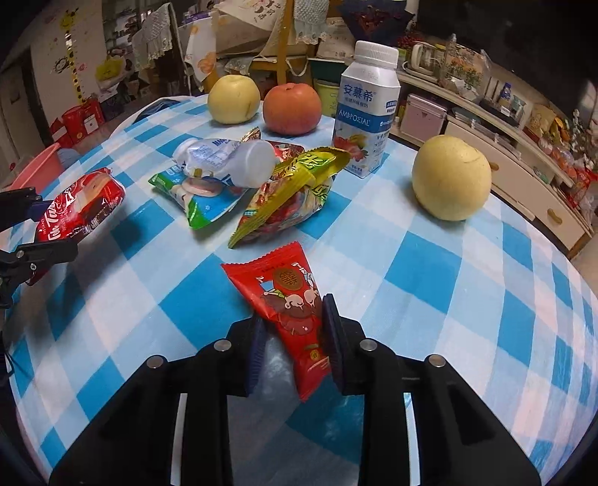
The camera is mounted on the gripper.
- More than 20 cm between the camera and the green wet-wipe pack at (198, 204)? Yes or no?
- no
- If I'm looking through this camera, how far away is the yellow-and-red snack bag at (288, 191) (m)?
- 0.132 m
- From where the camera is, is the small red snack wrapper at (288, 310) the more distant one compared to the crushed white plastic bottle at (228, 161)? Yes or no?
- no
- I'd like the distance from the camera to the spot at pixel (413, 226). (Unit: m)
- 0.183 m
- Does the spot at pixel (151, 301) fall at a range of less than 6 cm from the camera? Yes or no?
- no
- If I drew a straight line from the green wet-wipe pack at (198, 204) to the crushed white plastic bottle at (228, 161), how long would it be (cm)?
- 3.9 cm
